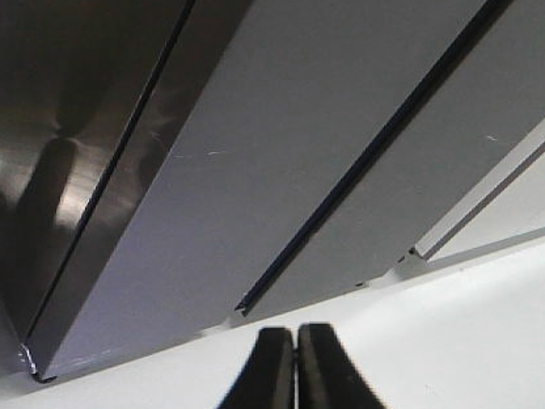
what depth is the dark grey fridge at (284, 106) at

Around 71.2 cm.

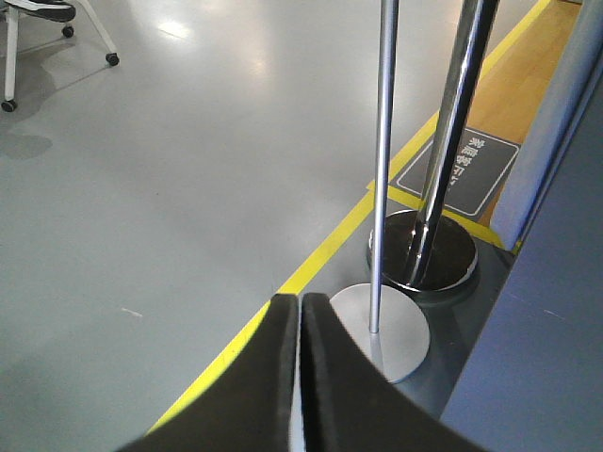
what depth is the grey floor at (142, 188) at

Around 155.6 cm.

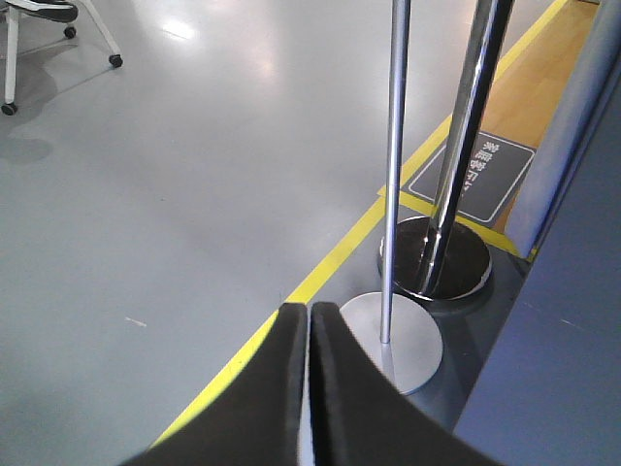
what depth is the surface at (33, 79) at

Around 220.4 cm.

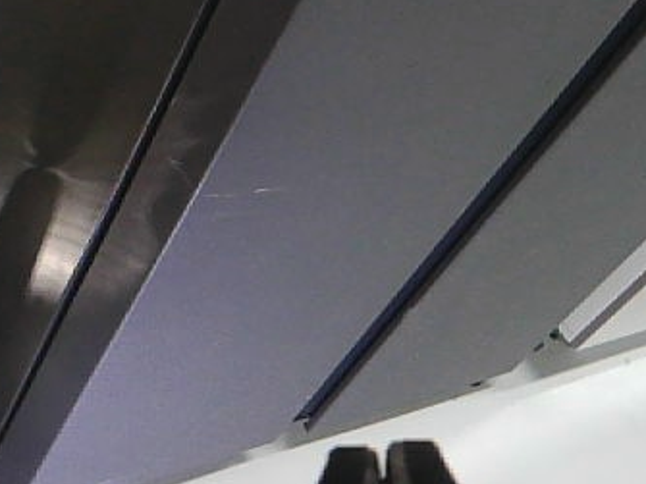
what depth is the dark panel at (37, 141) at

Around 80.2 cm.

